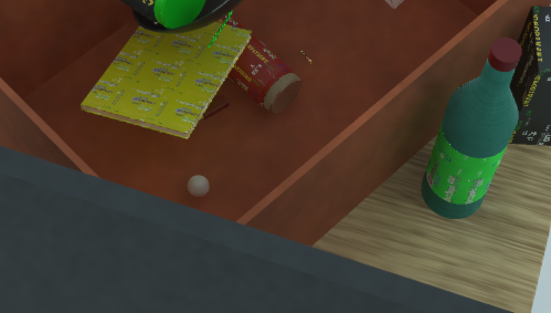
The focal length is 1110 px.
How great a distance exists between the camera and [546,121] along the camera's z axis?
134.3 cm

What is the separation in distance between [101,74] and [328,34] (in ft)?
0.990

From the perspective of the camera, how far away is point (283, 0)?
4.872 feet

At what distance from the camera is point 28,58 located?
52.80 inches

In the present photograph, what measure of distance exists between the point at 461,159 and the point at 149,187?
0.376 meters

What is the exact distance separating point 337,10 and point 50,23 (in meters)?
0.387

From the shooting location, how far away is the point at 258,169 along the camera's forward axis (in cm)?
135.8

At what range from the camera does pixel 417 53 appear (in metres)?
1.452

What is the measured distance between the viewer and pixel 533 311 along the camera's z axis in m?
2.254

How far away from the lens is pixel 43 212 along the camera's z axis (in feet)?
2.719

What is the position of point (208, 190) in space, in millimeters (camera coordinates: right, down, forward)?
(-81, 41, 1328)

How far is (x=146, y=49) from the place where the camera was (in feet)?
4.407

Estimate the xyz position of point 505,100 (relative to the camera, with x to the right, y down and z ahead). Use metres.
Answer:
(0.237, -0.058, 1.151)
